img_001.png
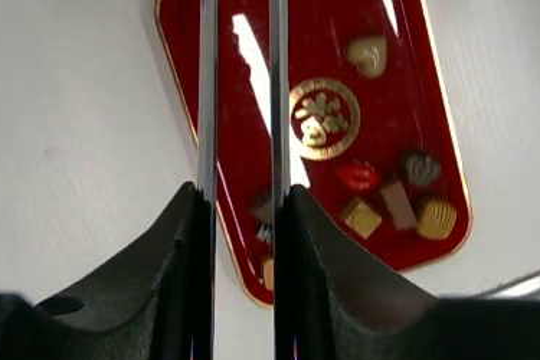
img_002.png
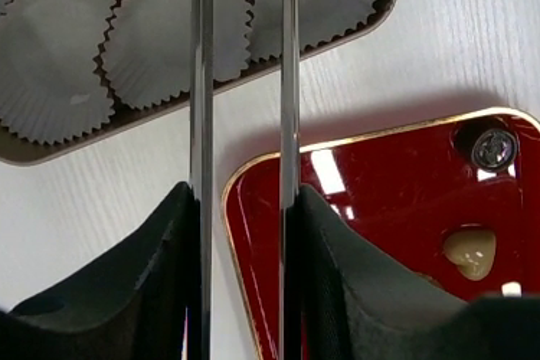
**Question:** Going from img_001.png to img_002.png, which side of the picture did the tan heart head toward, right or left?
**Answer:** right

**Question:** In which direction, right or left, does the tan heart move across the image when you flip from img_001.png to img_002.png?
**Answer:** right

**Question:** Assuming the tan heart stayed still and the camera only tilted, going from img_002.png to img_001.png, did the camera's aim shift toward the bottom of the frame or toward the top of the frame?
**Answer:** toward the bottom of the frame

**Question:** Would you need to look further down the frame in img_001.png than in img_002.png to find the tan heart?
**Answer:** no

